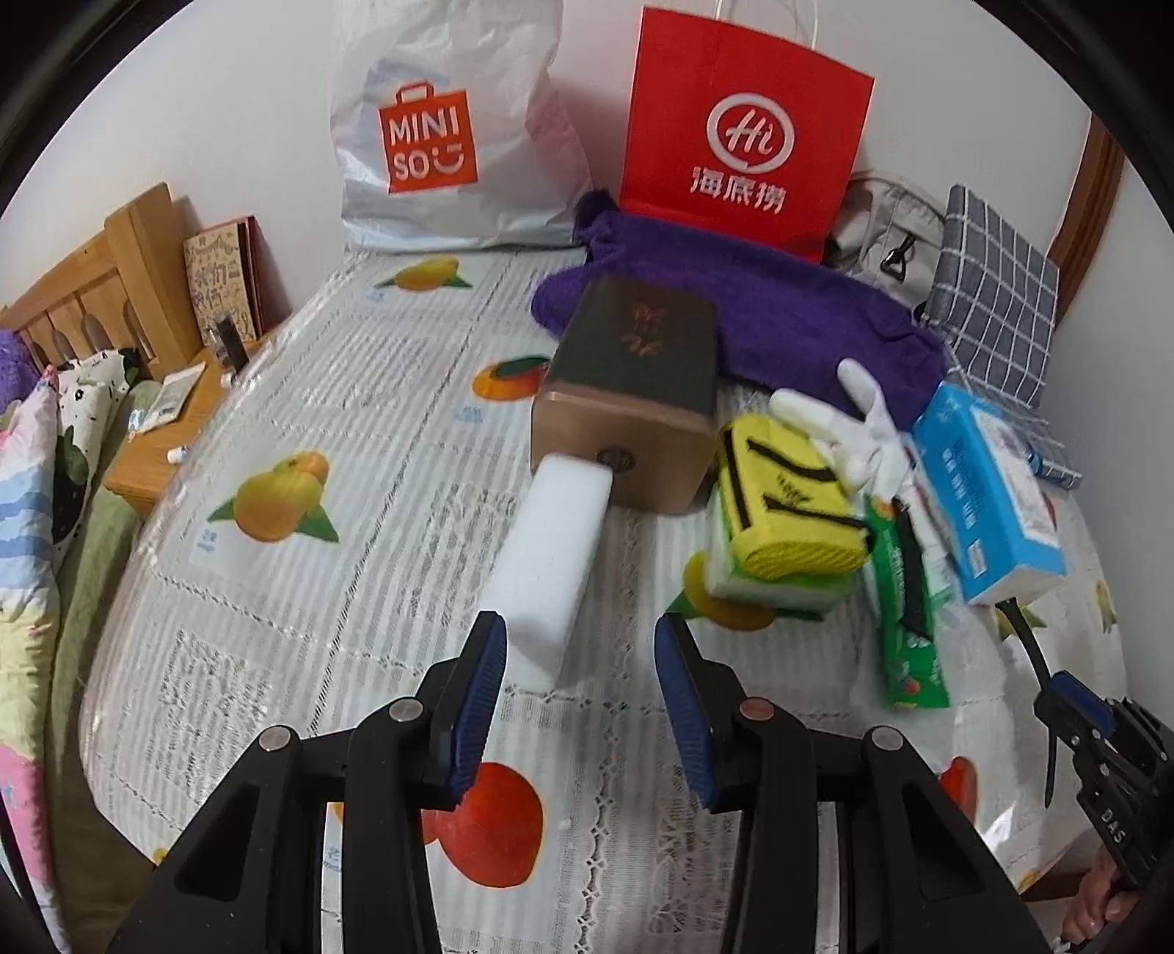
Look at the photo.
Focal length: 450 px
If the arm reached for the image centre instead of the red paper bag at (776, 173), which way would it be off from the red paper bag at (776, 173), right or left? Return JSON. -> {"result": "left"}
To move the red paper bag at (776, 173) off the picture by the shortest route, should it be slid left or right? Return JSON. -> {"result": "right"}
